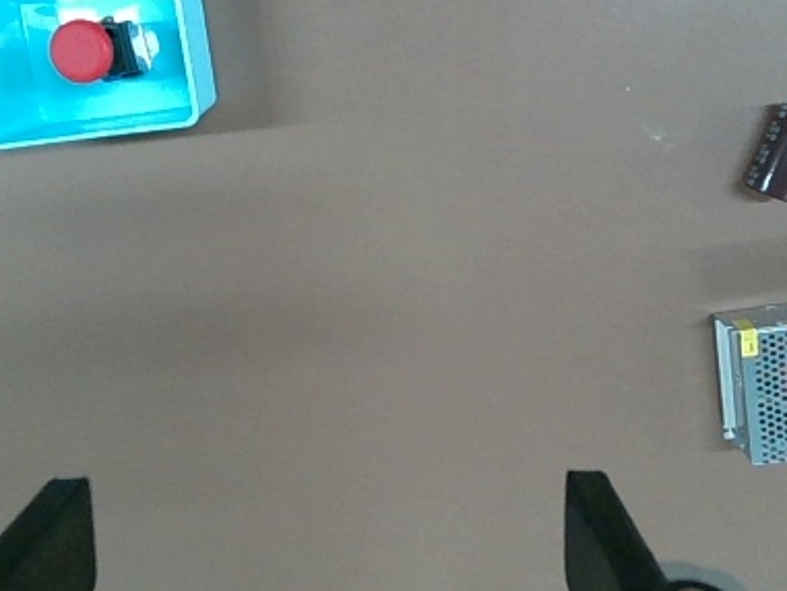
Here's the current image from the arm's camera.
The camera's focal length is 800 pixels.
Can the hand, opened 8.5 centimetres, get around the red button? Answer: Yes
